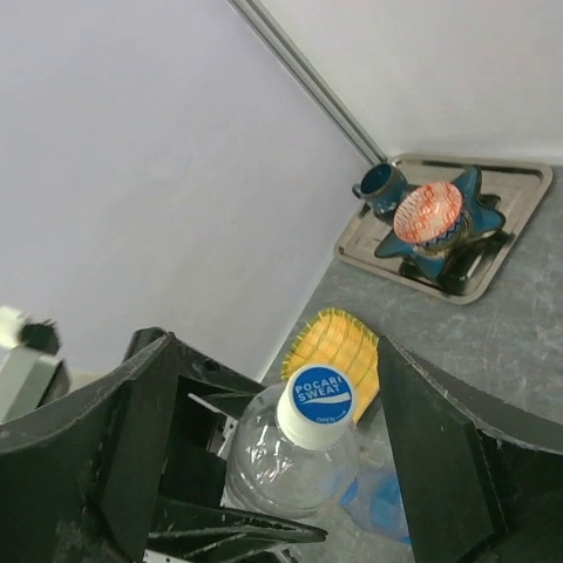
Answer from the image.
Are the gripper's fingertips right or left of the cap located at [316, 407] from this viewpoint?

left

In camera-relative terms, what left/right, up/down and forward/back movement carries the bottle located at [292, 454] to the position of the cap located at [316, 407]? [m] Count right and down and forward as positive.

(0.009, -0.028, -0.026)

